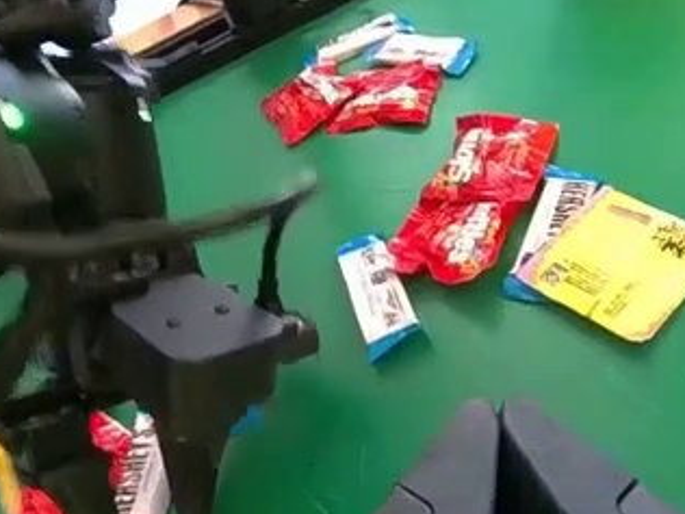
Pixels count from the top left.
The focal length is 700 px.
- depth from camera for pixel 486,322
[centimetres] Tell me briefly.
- The camera sees pixel 486,322 at a depth of 35.7 cm.
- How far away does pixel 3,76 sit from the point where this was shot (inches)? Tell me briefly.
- Pixel 3,76 lies at roughly 8.5 in from the camera.
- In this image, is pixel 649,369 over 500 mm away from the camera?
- No.
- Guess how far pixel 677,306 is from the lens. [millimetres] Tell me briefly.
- Relative to the camera, pixel 677,306 sits at a depth of 318 mm.
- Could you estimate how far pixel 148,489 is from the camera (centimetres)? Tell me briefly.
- Pixel 148,489 sits 36.2 cm from the camera.
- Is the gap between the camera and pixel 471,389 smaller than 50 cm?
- Yes.
